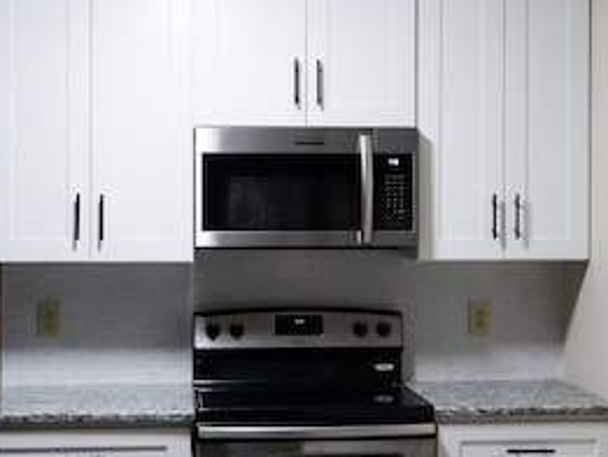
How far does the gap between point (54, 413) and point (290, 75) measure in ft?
4.00

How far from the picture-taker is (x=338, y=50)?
362 centimetres

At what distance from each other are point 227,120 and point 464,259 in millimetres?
867

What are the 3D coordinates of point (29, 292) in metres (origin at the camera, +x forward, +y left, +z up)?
(3.89, 0.90, -0.21)

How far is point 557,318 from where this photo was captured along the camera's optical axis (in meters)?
4.05

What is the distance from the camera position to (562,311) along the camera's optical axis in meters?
4.04

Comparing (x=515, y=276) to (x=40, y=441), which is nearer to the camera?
(x=40, y=441)

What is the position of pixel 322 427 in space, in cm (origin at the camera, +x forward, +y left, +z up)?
(335, -5, -56)

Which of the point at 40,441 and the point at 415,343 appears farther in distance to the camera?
the point at 415,343

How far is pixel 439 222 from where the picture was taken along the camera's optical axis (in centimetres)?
368

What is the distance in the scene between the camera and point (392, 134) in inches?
142

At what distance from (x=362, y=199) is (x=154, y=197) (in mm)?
631

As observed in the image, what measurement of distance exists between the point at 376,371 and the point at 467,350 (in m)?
0.34

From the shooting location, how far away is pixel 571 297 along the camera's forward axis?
3.95 metres

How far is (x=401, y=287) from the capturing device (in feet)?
13.2

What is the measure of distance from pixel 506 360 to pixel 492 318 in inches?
6.0

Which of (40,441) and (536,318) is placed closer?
(40,441)

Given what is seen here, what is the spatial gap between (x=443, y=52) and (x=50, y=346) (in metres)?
1.59

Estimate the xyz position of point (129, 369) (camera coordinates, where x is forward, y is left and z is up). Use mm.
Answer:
(3918, 579, -467)

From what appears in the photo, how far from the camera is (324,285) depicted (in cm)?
397

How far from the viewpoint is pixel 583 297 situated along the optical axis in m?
3.82
